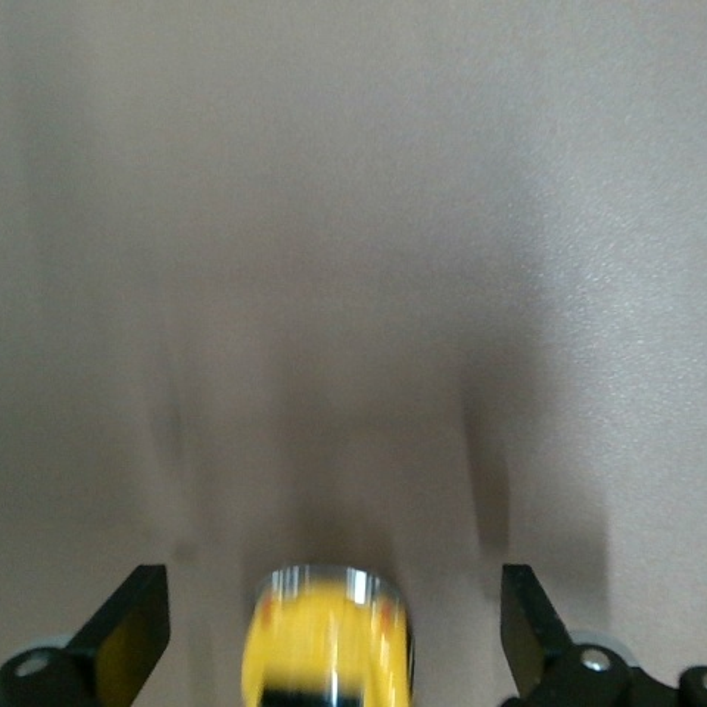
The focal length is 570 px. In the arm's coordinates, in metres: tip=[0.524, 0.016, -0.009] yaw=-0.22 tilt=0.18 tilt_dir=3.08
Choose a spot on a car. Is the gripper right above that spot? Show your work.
Car: at (326, 654)
Going straight down, the gripper lands at: (335, 575)
Offset right in the picture ≈ 0.006 m
Offset up in the picture ≈ -0.003 m
Picture right, in the arm's axes = (cos(yaw), sin(yaw)) = (cos(-0.22), sin(-0.22)) = (0.976, -0.218)
Picture up, in the arm's axes = (-sin(yaw), cos(yaw)) = (0.218, 0.976)
Move = offset right × picture right + offset up × picture up = 0.006 × (0.976, -0.218) + (-0.003) × (0.218, 0.976) = (0.005, -0.004) m
Target = tip + move = (0.524, 0.016) + (0.005, -0.004) = (0.529, 0.012) m
Distance to move = √(0.005² + (-0.004)²) = 0.006 m
Lined up (within 0.02 m)? 0.006 < 0.02, so yes
